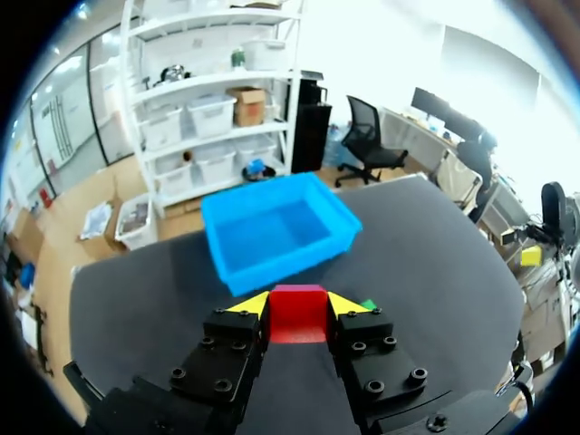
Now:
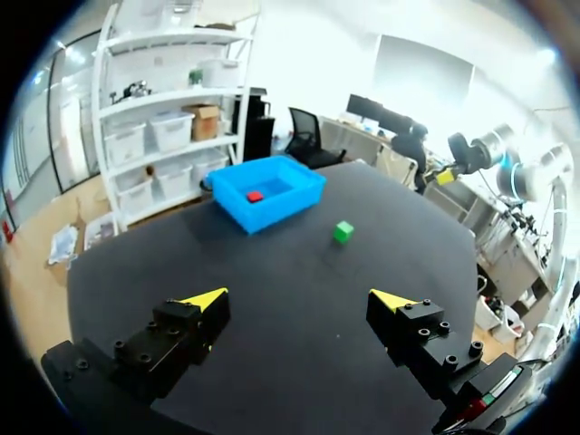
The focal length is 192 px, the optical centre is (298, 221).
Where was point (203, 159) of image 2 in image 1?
[251, 143]
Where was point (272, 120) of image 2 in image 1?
[328, 107]
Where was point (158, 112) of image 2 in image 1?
[199, 95]
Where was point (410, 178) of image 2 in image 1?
[472, 195]
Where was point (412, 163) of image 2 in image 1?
[477, 178]
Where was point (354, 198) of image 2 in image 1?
[403, 241]
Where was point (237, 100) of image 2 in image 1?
[289, 83]
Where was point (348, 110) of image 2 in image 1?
[413, 104]
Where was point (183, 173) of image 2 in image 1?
[225, 159]
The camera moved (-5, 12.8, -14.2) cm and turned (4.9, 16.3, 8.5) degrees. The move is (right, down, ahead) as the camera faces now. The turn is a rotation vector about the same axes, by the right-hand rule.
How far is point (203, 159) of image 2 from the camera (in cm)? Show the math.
Match in image 1: (251, 143)
Lens distortion: too large to triangulate
Estimated depth ≈ 142.3 cm
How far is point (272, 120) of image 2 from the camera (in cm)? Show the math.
Match in image 1: (328, 107)
Lens distortion: too large to triangulate
Estimated depth ≈ 165.0 cm
